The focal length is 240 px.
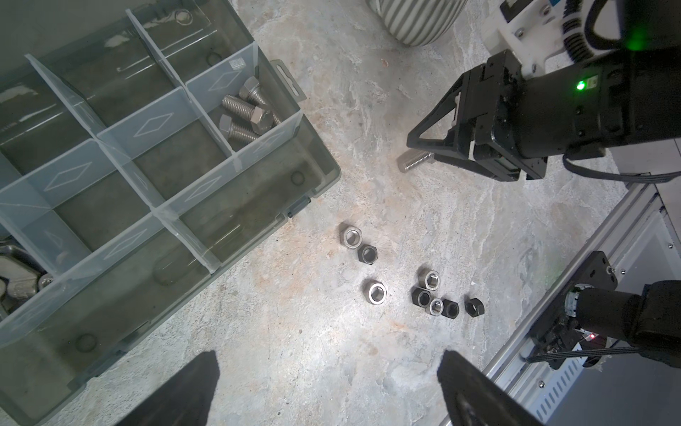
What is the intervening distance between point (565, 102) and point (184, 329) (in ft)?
1.187

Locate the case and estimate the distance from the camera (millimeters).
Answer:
[320, 169], 269 millimeters

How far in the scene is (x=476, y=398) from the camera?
0.070 meters

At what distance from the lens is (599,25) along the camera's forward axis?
0.526 ft

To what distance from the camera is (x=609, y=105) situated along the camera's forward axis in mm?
152

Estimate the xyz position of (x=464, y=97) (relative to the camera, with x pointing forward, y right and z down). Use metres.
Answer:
(0.211, 0.121, -0.107)

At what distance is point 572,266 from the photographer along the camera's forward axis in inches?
15.80

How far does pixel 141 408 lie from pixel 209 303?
0.622ft

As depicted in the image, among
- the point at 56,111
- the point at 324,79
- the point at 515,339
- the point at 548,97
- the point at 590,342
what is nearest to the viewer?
the point at 548,97

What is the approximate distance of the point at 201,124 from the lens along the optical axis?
24.4 cm

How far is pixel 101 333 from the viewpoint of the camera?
21.3cm

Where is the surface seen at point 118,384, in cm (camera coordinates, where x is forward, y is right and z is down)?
(21.6, -19.1, 13.5)

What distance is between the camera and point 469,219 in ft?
1.139

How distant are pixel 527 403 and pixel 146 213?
556 millimetres

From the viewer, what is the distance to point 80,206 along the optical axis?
21.3cm

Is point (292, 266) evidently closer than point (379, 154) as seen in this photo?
Yes

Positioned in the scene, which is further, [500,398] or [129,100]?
[129,100]

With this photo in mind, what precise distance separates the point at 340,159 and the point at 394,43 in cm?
17.5
